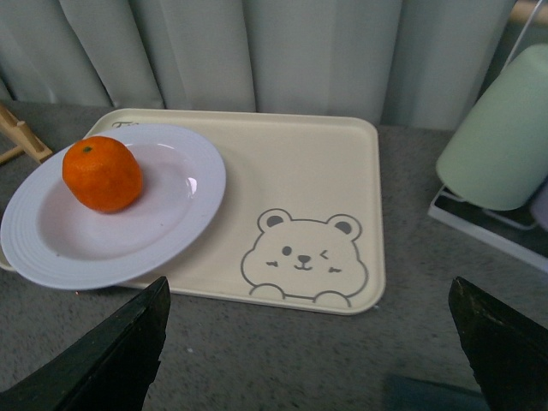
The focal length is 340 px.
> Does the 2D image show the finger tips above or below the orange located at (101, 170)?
Below.
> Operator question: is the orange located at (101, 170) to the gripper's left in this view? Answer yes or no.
Yes.
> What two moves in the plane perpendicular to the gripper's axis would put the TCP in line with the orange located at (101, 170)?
Left by 17.4 cm / down by 6.0 cm.
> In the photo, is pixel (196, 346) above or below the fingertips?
Below.
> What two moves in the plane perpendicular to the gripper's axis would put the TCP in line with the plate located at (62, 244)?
Left by 21.8 cm / down by 12.6 cm.
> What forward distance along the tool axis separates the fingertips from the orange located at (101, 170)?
Roughly 22.3 cm.
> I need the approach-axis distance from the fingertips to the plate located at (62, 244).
Roughly 19.4 cm.
